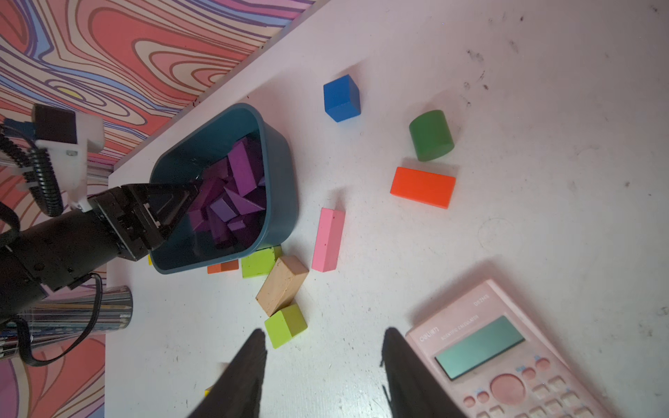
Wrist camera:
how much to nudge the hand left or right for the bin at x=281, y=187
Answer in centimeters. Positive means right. -5.0
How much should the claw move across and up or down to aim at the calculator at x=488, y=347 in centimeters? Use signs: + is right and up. +12.3, -7.7
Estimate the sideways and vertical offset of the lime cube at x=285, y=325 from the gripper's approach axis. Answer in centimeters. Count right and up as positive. -4.2, -13.2
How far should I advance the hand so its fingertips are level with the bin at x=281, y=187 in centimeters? 18.5
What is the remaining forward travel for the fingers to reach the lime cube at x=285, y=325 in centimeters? 11.3
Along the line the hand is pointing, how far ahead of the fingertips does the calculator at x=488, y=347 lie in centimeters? 5.2
